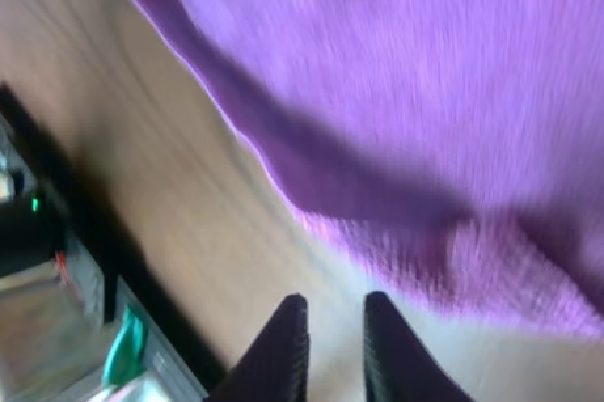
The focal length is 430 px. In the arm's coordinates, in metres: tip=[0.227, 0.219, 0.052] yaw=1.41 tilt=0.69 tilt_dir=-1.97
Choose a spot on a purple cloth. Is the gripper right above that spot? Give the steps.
Purple cloth: at (481, 91)
Spot straight below the gripper: (446, 236)
Gap right in the image ~ 0.006 m
Gap up in the image ~ 0.048 m
Image right, in the arm's axes = (cos(yaw), sin(yaw)) = (cos(1.41), sin(1.41)) = (0.160, 0.987)
Image up, in the arm's axes = (-sin(yaw), cos(yaw)) = (-0.987, 0.160)
Move = gap right * image right + gap up * image up = 0.006 * (0.160, 0.987) + 0.048 * (-0.987, 0.160) = (-0.046, 0.014) m
Target = tip + move = (0.227, 0.219) + (-0.046, 0.014) = (0.181, 0.233) m
Distance to move = sqrt((-0.046)**2 + 0.014**2) = 0.048 m
Lined up (within 0.02 m)? 0.048 >= 0.02, so no
